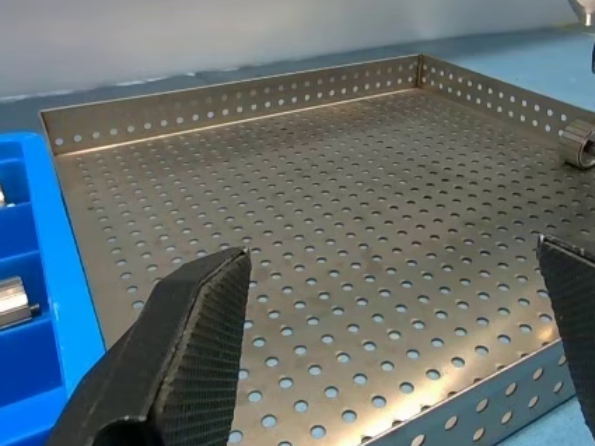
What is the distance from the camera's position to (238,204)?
37.7cm

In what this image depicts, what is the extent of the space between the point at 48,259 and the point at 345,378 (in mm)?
131

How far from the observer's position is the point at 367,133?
1.567 ft

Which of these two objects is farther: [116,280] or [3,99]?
[3,99]

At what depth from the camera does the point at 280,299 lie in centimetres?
28.8

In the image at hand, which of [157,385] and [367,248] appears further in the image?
[367,248]

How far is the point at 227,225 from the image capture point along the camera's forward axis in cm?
35.2

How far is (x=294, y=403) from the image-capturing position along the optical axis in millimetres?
232

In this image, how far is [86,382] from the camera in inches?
2.78

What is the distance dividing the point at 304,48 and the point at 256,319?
0.490 meters

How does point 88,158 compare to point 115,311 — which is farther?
point 88,158

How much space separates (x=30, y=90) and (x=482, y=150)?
17.97 inches

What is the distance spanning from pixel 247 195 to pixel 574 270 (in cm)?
31.0

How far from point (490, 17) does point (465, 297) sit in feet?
2.114

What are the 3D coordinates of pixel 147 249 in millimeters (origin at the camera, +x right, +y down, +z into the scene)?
(-87, 15, 331)

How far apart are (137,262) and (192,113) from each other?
20.5 centimetres

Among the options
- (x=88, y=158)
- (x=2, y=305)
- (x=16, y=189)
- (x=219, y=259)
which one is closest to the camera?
(x=219, y=259)

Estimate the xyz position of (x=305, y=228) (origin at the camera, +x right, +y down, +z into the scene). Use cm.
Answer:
(0.6, 0.3, 34.6)

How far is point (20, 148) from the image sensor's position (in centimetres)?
34.0

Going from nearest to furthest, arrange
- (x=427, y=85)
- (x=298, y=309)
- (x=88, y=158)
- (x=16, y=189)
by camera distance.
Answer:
(x=298, y=309) → (x=16, y=189) → (x=88, y=158) → (x=427, y=85)

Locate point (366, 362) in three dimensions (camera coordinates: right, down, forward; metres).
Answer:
(0.031, 0.062, 0.248)

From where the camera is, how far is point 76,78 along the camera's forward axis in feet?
1.948

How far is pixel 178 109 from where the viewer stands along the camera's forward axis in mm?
480
